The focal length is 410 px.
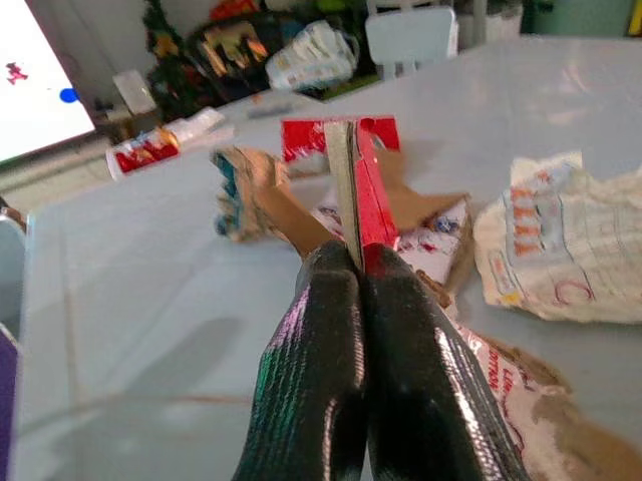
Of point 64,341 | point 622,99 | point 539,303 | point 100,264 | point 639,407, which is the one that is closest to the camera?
point 639,407

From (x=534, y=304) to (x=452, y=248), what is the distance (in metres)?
0.058

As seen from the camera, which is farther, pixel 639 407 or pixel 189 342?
pixel 189 342

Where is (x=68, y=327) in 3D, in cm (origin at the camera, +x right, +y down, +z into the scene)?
(-16.1, 6.1, 26.1)

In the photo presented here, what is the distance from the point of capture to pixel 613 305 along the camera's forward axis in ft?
0.589

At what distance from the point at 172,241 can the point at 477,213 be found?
0.232 metres

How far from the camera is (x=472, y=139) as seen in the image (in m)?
0.384

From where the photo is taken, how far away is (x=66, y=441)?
7.51 inches

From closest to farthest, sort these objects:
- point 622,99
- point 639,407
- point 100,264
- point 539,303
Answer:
point 639,407, point 539,303, point 100,264, point 622,99

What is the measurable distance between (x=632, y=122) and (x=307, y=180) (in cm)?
28.9

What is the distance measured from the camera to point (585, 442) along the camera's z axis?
0.461 feet

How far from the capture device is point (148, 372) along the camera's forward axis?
0.217m

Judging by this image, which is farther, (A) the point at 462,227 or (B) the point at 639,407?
(A) the point at 462,227

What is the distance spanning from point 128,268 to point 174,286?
0.055 meters

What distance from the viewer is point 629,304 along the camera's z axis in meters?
0.178

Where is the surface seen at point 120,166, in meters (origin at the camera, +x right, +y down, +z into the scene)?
(-0.556, -0.186, 1.141)

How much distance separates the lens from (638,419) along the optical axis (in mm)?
145

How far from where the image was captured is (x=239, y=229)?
27.0 centimetres

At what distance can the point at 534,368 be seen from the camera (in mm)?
165

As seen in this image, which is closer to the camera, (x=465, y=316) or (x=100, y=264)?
(x=465, y=316)

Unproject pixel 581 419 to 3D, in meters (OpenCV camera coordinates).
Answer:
(0.096, 0.068, 0.147)

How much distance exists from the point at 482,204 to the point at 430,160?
3.44 inches

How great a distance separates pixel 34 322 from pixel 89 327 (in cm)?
4.6
